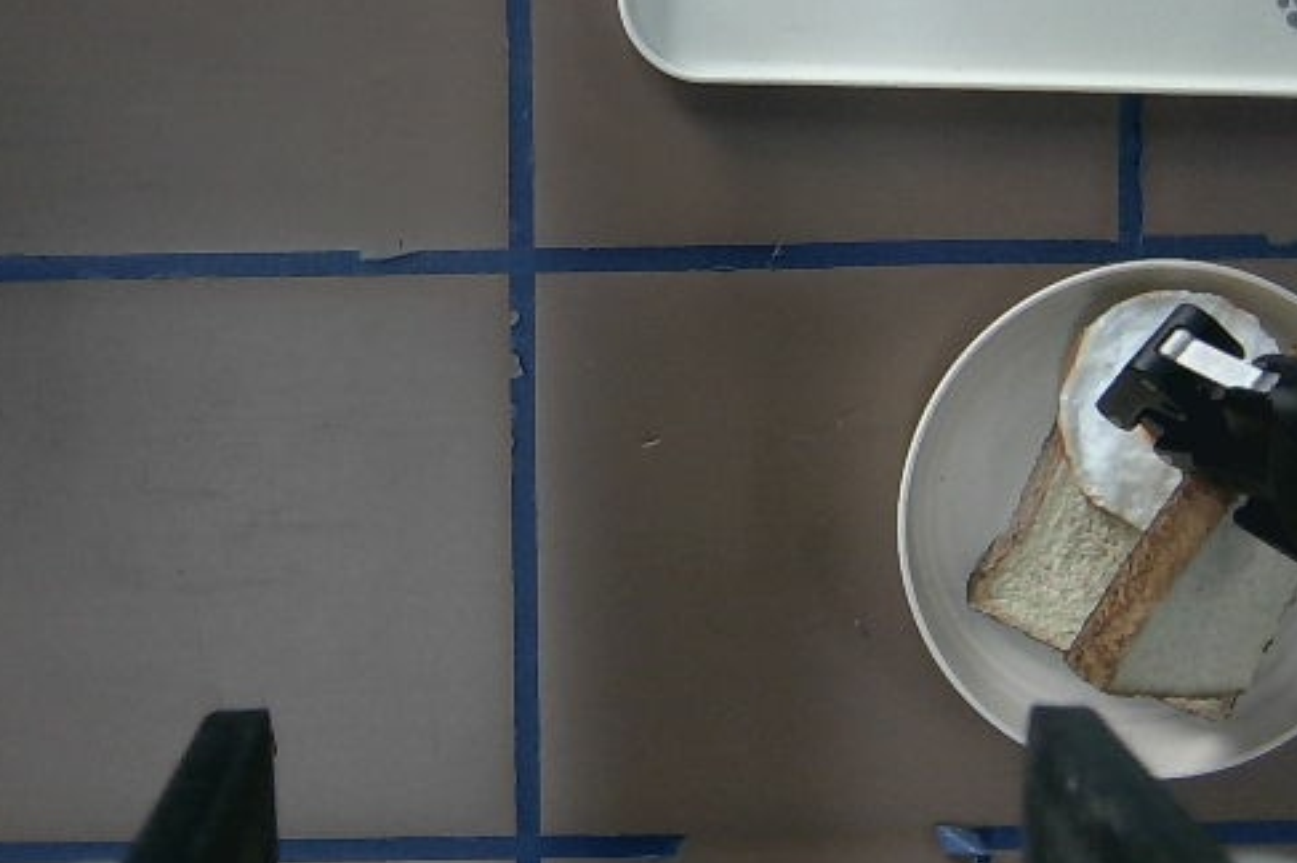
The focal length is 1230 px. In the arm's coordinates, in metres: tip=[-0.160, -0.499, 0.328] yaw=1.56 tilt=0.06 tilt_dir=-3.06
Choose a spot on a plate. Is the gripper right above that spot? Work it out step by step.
Plate: at (989, 419)
Where the gripper would land: (579, 400)
Gap right in the picture ~ 0.162 m
Gap up in the picture ~ -0.008 m
Picture right, in the arm's axes = (cos(yaw), sin(yaw)) = (cos(1.56), sin(1.56)) = (0.011, 1.000)
Picture up, in the arm's axes = (-sin(yaw), cos(yaw)) = (-1.000, 0.011)
Move = gap right * picture right + gap up * picture up = 0.162 * (0.011, 1.000) + (-0.008) * (-1.000, 0.011) = (0.010, 0.162) m
New position = tip + move = (-0.160, -0.499) + (0.010, 0.162) = (-0.150, -0.337) m
Length of the move = sqrt(0.010**2 + 0.162**2) = 0.162 m
Lined up (within 0.02 m)? 0.162 >= 0.02, so no
